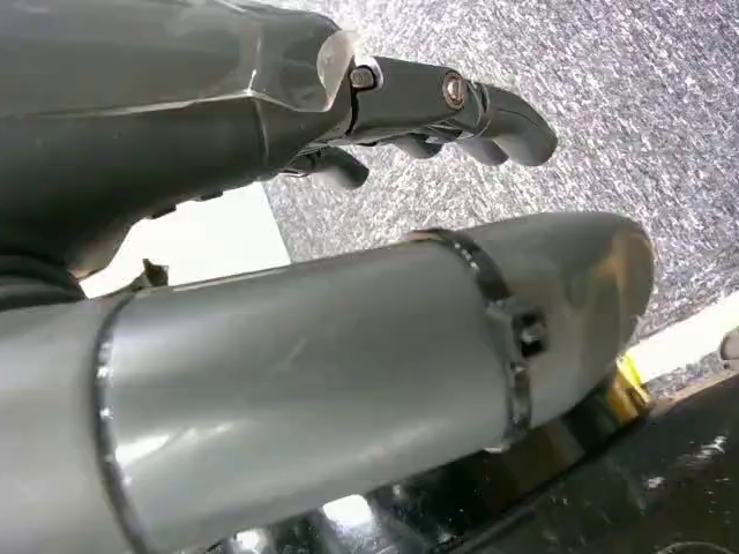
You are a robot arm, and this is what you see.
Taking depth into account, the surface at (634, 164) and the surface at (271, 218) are 102.7 cm apart.
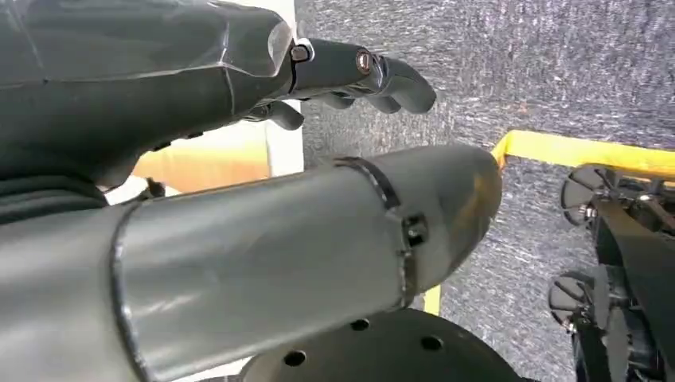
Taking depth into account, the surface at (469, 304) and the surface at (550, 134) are 41.9 cm apart.
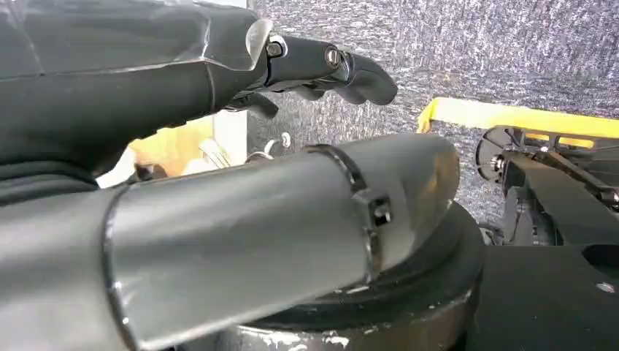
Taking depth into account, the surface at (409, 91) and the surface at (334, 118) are 23.4 cm apart.
